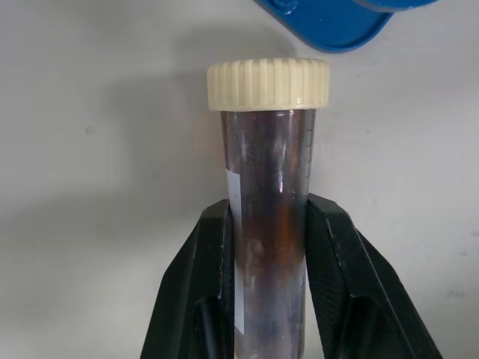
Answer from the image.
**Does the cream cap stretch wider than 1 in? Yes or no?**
no

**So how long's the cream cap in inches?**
About 1.3 in.

